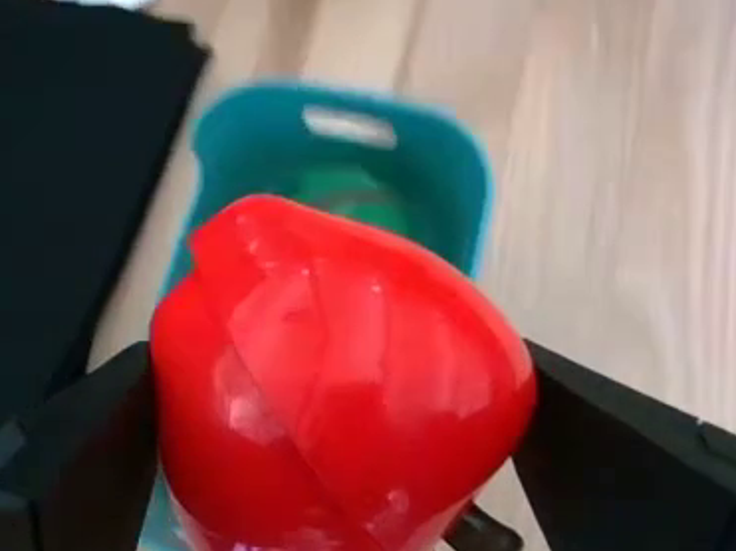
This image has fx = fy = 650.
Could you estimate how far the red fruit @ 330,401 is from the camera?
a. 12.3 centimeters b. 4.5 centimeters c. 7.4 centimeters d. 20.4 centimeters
c
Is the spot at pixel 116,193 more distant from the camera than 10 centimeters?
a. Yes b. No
a
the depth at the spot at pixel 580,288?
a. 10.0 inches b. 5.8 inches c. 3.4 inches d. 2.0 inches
a
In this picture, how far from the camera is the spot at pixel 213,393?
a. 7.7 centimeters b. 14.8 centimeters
a
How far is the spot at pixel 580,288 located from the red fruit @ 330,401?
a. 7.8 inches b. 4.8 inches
a
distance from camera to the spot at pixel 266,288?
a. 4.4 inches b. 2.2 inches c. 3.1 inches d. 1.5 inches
c
